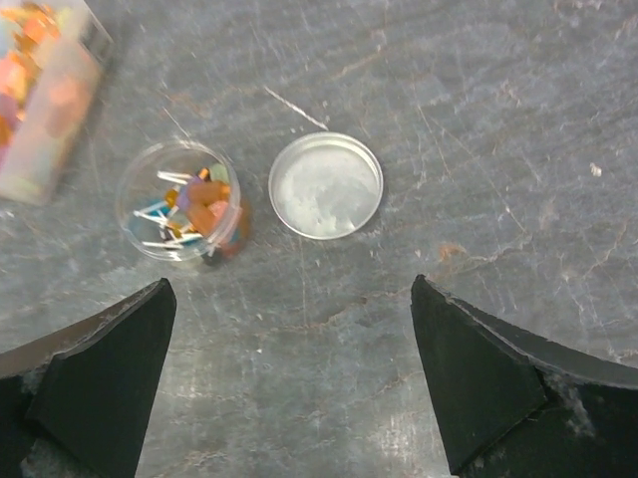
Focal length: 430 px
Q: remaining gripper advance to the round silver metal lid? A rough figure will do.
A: 168mm from the fingertips.
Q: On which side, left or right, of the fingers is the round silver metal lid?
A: I'm going with right.
